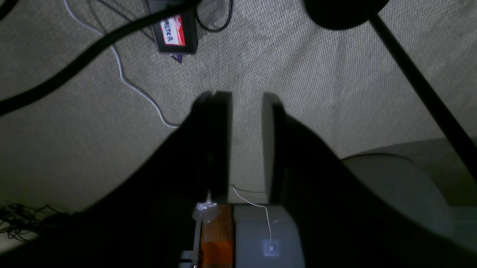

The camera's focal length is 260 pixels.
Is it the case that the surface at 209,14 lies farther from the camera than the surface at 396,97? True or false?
False.
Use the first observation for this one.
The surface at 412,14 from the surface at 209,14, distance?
0.407 m.
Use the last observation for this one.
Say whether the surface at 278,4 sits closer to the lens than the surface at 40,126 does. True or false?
True.
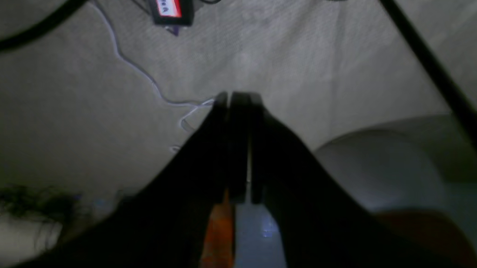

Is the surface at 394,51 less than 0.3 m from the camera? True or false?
False.
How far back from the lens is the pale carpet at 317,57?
0.654 m.
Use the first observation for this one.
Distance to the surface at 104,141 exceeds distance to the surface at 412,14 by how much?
0.353 m.
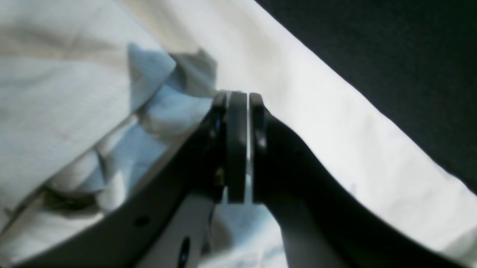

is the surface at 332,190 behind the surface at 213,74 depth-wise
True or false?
False.
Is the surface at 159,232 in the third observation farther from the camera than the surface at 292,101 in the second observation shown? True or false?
False.
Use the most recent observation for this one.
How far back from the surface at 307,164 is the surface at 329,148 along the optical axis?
0.075 m.
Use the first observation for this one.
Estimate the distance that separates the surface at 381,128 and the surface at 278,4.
0.514 m.
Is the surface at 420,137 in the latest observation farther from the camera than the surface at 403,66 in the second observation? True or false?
False.
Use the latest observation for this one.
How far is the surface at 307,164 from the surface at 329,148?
0.082 m.
